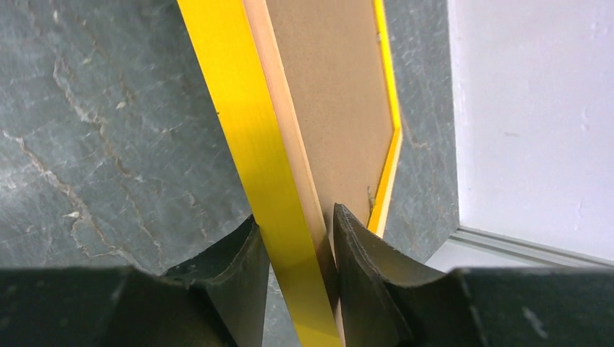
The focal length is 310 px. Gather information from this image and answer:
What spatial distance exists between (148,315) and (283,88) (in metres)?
0.07

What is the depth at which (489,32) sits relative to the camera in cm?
48.3

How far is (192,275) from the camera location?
69 mm

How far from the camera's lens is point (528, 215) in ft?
1.79

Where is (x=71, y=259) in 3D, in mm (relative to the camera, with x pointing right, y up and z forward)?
(-156, -57, 206)

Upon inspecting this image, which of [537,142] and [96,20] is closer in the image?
[96,20]

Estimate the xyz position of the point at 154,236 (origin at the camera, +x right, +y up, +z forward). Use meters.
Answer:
(-0.116, -0.047, 0.240)

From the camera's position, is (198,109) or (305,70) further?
(198,109)

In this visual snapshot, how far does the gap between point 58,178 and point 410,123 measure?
41.6cm

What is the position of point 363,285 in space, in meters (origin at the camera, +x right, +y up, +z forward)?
(0.014, -0.027, 0.075)

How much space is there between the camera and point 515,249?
1.851 feet

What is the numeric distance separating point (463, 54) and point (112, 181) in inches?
21.36

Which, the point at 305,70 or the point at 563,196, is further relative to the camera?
the point at 563,196

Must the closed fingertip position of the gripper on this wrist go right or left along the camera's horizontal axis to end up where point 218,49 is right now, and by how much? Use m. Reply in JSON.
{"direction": "left", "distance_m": 0.024}

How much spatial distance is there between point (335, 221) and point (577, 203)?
54.9 cm

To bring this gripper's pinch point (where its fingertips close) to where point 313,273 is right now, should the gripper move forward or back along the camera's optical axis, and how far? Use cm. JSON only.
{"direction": "back", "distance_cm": 3.3}

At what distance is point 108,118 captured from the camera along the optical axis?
21.1 cm

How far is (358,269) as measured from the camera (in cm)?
8.0

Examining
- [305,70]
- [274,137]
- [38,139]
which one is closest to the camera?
[274,137]

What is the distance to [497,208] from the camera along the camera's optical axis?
581mm

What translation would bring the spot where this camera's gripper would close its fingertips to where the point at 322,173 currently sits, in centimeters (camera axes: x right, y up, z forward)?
(1.0, 1.8, 0.4)

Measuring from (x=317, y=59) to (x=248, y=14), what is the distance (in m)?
0.09

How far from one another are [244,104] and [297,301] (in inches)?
3.13

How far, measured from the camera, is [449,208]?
582 millimetres

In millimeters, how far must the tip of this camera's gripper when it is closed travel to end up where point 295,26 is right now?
89

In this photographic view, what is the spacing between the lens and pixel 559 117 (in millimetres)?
461

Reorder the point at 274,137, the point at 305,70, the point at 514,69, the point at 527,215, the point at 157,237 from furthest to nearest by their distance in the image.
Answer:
the point at 527,215 > the point at 514,69 > the point at 157,237 > the point at 305,70 > the point at 274,137
